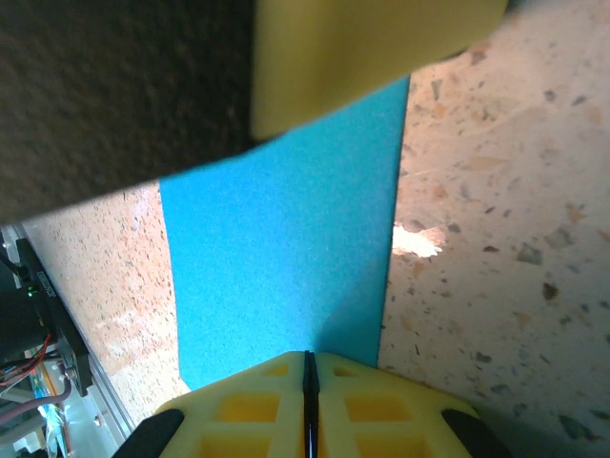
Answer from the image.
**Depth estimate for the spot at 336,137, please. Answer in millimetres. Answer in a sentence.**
The distance between the lens and the spot at 336,137 is 73 mm.

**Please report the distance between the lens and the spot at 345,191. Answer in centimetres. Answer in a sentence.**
The camera sees the spot at 345,191 at a depth of 7.5 cm.

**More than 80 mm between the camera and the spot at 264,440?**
no

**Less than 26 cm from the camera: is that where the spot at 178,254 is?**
yes

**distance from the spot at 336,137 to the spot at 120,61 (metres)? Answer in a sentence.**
From the spot at 336,137 to the spot at 120,61 it is 0.052 m.

